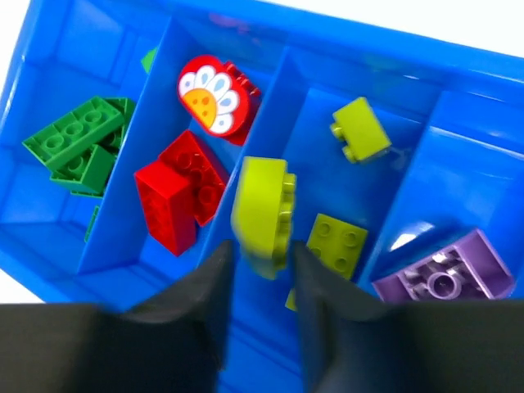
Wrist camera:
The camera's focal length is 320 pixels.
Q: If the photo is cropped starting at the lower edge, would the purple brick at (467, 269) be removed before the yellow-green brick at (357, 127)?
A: Yes
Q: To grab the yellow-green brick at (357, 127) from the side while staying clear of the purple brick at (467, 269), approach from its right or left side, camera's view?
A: Left
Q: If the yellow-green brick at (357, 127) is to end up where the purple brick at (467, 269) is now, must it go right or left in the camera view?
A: Right
